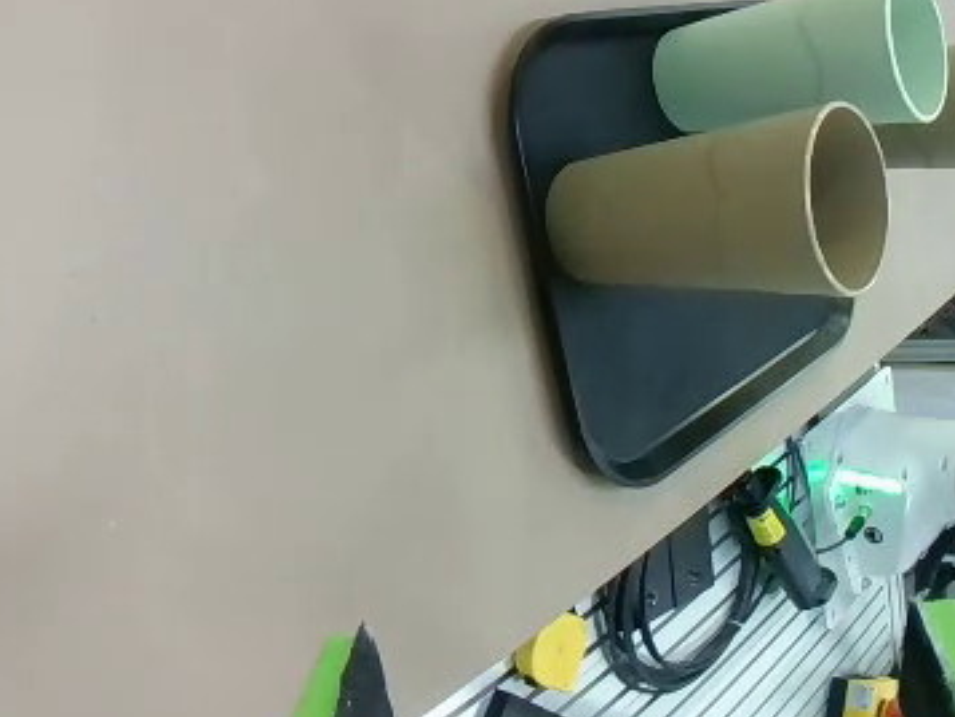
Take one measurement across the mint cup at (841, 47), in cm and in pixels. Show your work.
True size: about 17.2 cm
Edges: (655, 58), (946, 41)
Size in pixels = sqrt((946 - 655)^2 + (58 - 41)^2) = 291 px
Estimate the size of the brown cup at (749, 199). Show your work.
True size: about 17.0 cm
Edges: (547, 199), (886, 199)
Size in pixels = 886 - 547 = 339 px
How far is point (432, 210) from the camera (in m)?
0.445
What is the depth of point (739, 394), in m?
0.638
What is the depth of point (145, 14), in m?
0.333
